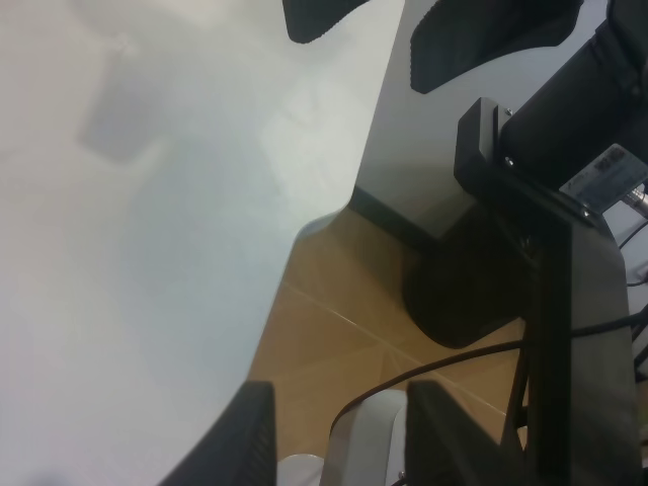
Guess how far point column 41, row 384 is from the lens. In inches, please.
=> 9.1
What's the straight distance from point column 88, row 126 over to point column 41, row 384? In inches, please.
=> 5.2
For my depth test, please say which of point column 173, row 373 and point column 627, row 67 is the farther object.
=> point column 627, row 67
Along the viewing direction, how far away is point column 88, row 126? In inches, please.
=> 12.0
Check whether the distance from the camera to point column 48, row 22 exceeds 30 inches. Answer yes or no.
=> No.
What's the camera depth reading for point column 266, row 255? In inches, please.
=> 12.6
